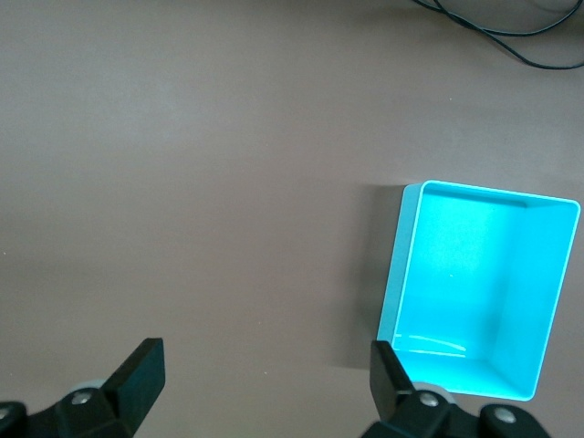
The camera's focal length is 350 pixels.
- the spot at (67, 137) ↔ the bin at (478, 287) distance: 75 cm
- the bin at (478, 287) observed depth: 63 cm
- direct distance the spot at (464, 161)–the spot at (346, 257): 26 cm
- the spot at (369, 213) z distance from camera: 61 cm
- point-to-point distance the spot at (369, 213)–the spot at (548, 128): 34 cm
- the spot at (464, 161) depth: 60 cm
